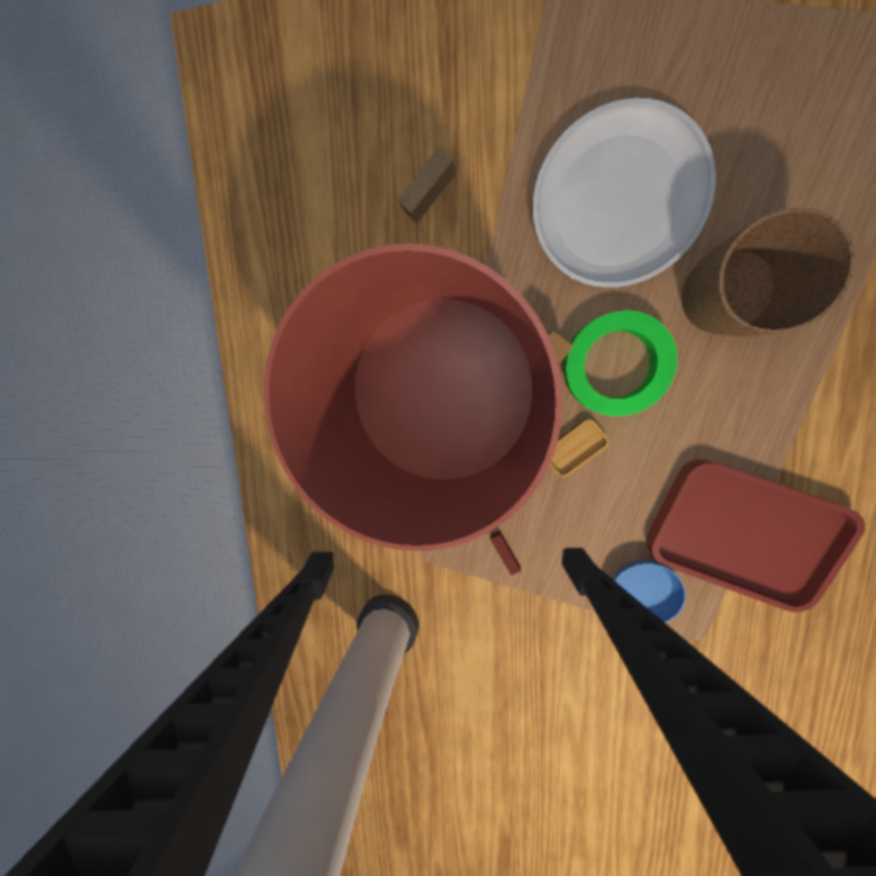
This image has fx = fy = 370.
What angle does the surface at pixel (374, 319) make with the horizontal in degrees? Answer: roughly 87 deg
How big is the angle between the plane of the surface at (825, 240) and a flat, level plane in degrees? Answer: roughly 89 deg
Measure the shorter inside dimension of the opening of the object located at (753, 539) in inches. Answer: roughly 4.8 inches
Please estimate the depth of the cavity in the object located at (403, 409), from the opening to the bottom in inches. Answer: roughly 7.1 inches
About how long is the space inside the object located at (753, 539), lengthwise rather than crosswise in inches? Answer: roughly 6.9 inches
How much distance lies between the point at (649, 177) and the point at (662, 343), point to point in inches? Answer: roughly 6.8 inches
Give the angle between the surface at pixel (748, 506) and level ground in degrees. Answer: roughly 0 deg
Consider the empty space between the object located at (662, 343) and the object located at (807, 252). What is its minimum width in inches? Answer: roughly 1.0 inches
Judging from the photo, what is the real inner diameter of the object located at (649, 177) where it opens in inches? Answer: roughly 6.6 inches
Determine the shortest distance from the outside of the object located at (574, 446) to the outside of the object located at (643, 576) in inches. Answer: roughly 5.2 inches
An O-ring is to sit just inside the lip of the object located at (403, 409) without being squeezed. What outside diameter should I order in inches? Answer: roughly 9.2 inches
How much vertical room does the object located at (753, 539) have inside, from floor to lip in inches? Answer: roughly 0.6 inches
